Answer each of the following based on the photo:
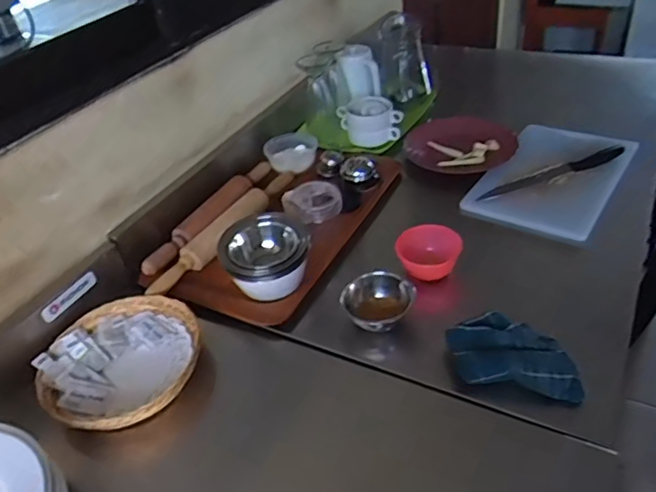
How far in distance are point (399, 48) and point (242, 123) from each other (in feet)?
1.35

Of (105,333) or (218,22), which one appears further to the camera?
(218,22)

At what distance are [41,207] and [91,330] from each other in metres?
0.20

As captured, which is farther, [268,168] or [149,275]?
[268,168]

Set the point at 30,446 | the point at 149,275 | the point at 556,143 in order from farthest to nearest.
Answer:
the point at 556,143, the point at 149,275, the point at 30,446

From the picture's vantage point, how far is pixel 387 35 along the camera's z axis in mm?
1283

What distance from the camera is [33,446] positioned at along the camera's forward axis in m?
0.64

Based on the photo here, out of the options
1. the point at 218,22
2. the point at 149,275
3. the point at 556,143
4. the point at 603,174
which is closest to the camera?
the point at 149,275

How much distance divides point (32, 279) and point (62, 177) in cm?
16.3

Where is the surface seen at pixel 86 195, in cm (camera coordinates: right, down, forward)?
(-39.3, -8.2, 90.0)

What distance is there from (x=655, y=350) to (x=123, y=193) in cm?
167.8

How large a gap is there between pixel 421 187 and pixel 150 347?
62.9cm

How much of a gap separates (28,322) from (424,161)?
803 mm

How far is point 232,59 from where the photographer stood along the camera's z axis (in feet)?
3.93

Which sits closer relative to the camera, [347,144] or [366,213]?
[366,213]

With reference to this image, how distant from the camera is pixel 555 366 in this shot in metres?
0.71

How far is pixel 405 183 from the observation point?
3.792 ft

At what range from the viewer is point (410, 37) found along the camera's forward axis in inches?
49.72

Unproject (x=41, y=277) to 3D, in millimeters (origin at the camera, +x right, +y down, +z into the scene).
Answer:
(-436, 49, 840)

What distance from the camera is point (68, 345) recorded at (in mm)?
809

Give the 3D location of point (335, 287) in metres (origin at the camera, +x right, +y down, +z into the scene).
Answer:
(0.014, 0.074, 0.978)

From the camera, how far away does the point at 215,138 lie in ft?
3.59

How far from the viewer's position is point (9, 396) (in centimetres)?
83.1
